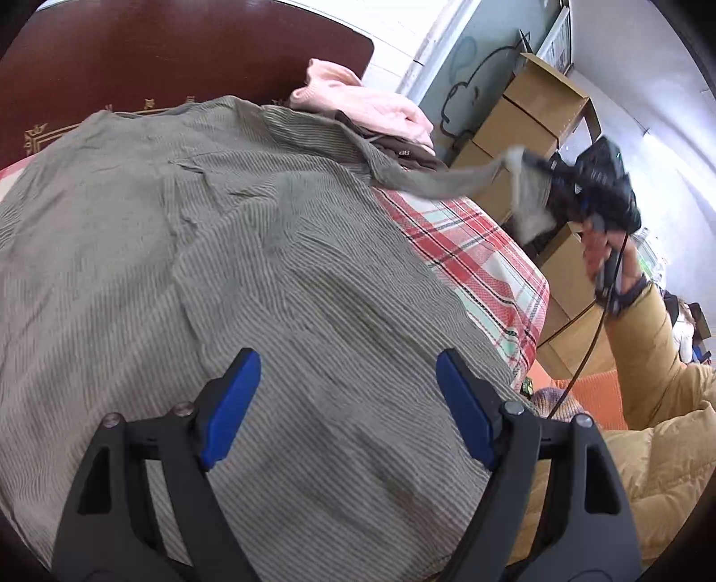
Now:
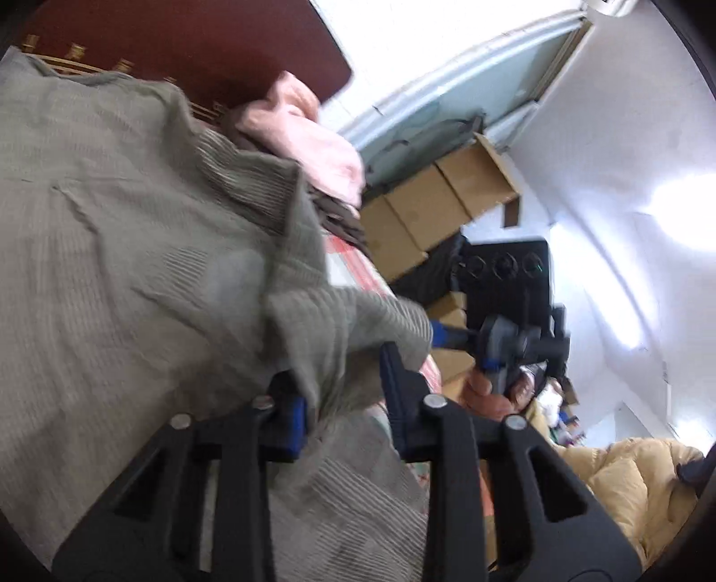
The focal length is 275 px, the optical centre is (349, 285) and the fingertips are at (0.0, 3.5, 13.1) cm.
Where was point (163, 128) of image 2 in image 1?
[235, 121]
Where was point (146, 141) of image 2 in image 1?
[226, 131]
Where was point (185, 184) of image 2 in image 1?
[263, 146]
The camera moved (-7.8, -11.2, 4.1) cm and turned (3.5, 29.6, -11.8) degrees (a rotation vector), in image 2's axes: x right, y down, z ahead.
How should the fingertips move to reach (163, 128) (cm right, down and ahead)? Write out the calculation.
Match in image 1: (235, 121)
Lens distortion: too large to triangulate
Depth by eye ≈ 15.2 cm
Right of the camera ≈ -14.7 cm
Down from the camera ≈ -12.4 cm
Offset = (right, down, depth) - fingertips = (-14.7, -12.4, 15.2) - (0.0, 3.5, 13.1) = (-14.7, -15.9, 2.1) cm
If I closed now, would that point be between the fingertips? no
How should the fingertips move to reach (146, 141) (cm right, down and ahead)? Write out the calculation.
Match in image 1: (226, 131)
Lens distortion: too large to triangulate
Depth by eye ≈ 14.4 cm
Right of the camera ≈ -15.6 cm
Down from the camera ≈ -11.0 cm
Offset = (right, down, depth) - fingertips = (-15.6, -11.0, 14.4) - (0.0, 3.5, 13.1) = (-15.6, -14.5, 1.3) cm
If I closed now, would that point be between the fingertips? no
